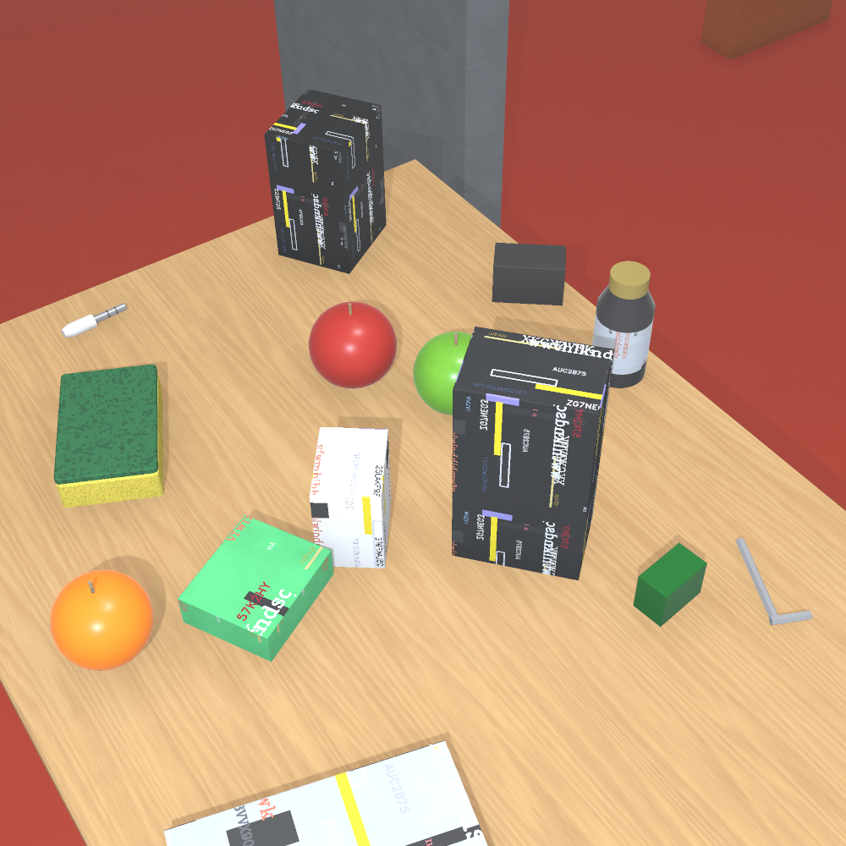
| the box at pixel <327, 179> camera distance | 1.033 m. |
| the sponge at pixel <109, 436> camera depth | 0.916 m. |
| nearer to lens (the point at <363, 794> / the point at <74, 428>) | The point at <363, 794>. |
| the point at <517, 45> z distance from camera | 3.199 m. |
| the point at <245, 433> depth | 0.962 m. |
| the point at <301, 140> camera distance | 1.020 m. |
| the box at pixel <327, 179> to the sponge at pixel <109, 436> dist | 0.286 m. |
